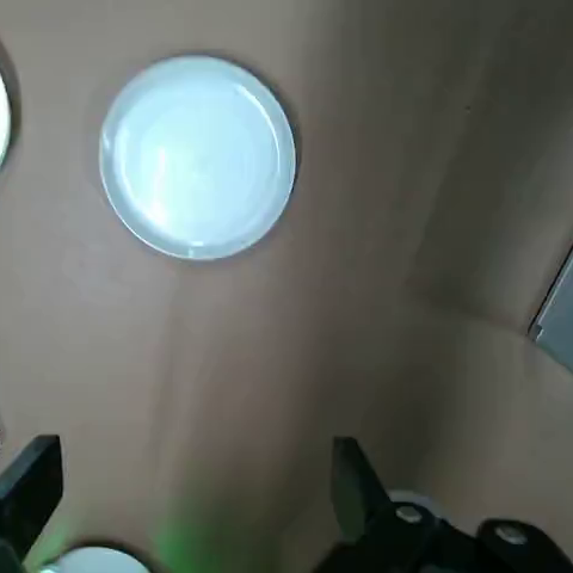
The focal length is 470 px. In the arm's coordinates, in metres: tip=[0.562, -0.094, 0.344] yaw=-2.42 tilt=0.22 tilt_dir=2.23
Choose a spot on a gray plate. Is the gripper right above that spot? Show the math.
Gray plate: at (198, 155)
Where the gripper would land: (225, 229)
Gap right in the image: about -0.025 m
Gap up in the image: about 0.073 m
Image right, in the arm's axes = (cos(yaw), sin(yaw)) = (cos(-2.42), sin(-2.42)) = (-0.751, -0.661)
Image up, in the arm's axes = (-sin(yaw), cos(yaw)) = (0.661, -0.751)
Move = gap right * image right + gap up * image up = -0.025 * (-0.751, -0.661) + 0.073 * (0.661, -0.751) = (0.067, -0.038) m
Goal = tip + move = (0.562, -0.094) + (0.067, -0.038) = (0.629, -0.132) m
Length of the move = sqrt(0.067^2 + (-0.038)^2) = 0.077 m
Lined up (within 0.02 m)? 0.077 >= 0.02, so no
